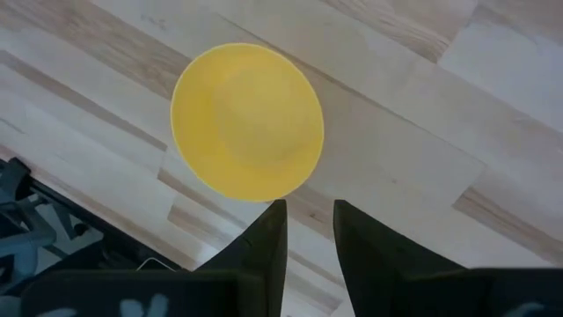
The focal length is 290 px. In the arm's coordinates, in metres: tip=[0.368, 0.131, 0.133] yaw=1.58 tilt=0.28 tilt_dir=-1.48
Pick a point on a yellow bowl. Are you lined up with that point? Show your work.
Yellow bowl: at (247, 114)
Spot straight below the gripper: (343, 120)
Error right in the image ≈ -0.078 m
Error up in the image ≈ 0.005 m
Image right, in the arm's axes = (cos(yaw), sin(yaw)) = (cos(1.58), sin(1.58)) = (-0.009, 1.000)
Image up, in the arm's axes = (-sin(yaw), cos(yaw)) = (-1.000, -0.009)
Move = error right · image right + error up · image up = -0.078 · (-0.009, 1.000) + 0.005 · (-1.000, -0.009) = (-0.004, -0.078) m
Target = tip + move = (0.368, 0.131) + (-0.004, -0.078) = (0.364, 0.053) m
Length of the move = √((-0.004)² + (-0.078)²) = 0.078 m
Lined up (within 0.02 m)? 0.078 ≥ 0.02, so no
